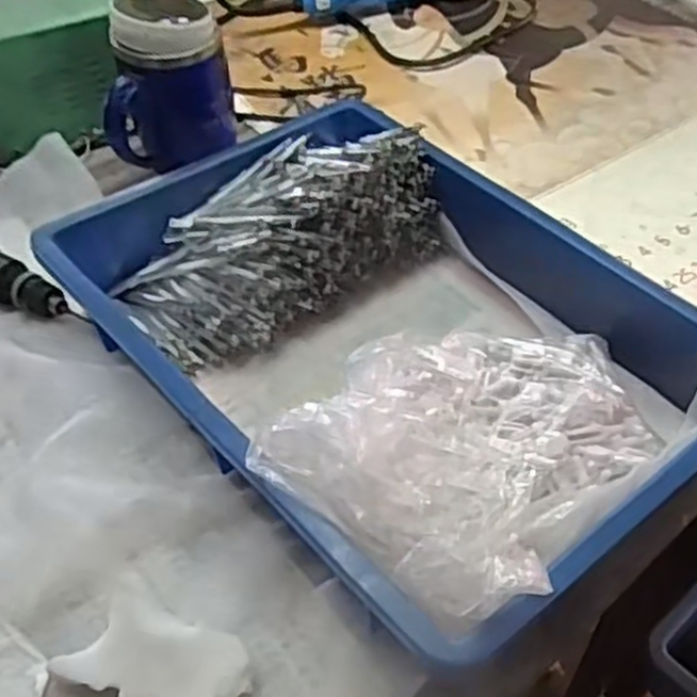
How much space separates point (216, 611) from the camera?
1.449 feet

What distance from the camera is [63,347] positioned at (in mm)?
601

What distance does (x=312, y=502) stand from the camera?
0.405 meters

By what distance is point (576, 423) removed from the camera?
46.3cm

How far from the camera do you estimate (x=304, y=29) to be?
0.920 meters

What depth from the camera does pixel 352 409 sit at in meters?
0.418

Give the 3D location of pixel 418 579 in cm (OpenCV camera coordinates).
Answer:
(3.5, 11.3, 36.4)

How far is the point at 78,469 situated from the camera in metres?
0.511

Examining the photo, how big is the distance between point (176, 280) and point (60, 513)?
19.4 cm

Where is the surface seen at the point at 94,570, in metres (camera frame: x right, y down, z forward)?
(-0.145, 0.134, 0.466)

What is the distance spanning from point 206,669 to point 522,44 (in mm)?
742

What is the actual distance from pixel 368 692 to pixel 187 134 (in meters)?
0.489

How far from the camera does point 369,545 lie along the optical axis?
0.398 meters

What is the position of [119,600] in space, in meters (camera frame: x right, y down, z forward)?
(-0.122, 0.141, 0.432)

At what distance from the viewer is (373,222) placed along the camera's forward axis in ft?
2.010

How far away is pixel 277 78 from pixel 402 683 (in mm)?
634
